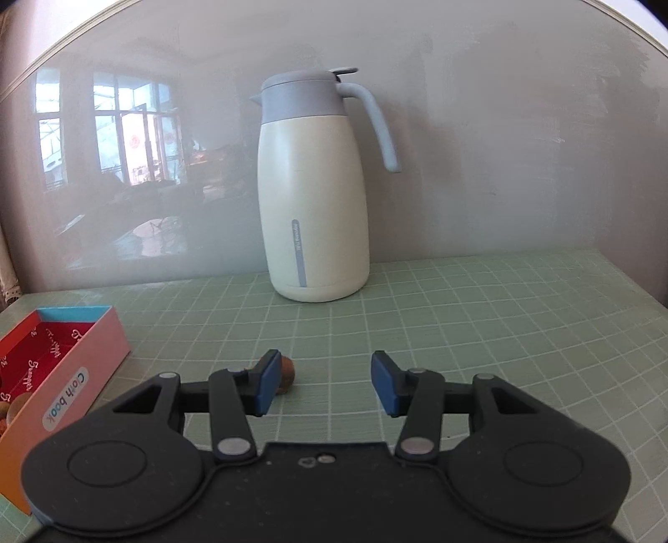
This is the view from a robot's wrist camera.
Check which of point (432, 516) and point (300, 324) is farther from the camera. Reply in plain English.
Point (300, 324), I'd say.

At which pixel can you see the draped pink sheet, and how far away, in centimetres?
I can't answer that: there isn't a draped pink sheet in the photo.

